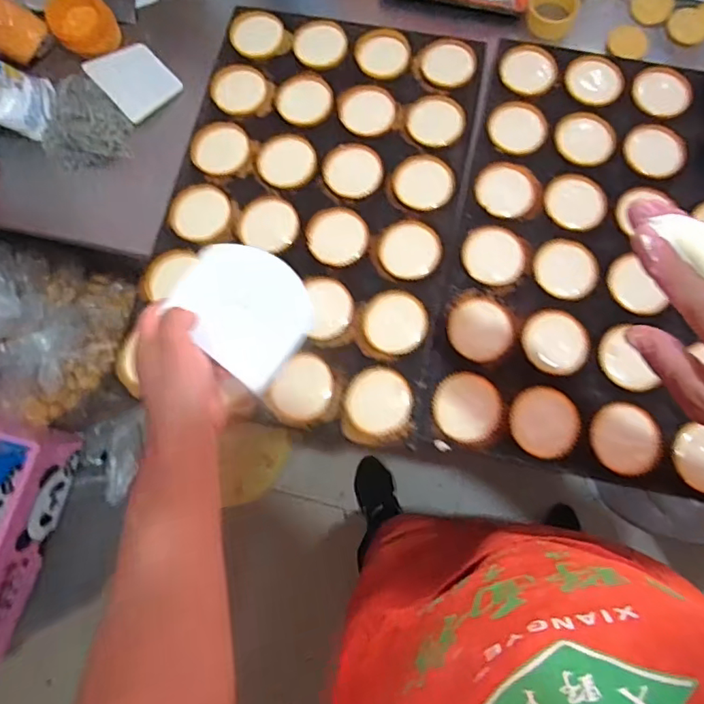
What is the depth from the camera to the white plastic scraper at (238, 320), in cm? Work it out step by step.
Edge pixels: (189, 266), (296, 351)
Physical span parallel to the image plane: about 11.3 cm
Apparent span = sqrt((296 - 189)^2 + (351 - 266)^2) = 137 px
Focal length: about 530 px
Distance from the camera = focal length * physical span / apparent span = 530 * 11.3 / 137 = 43.7 cm
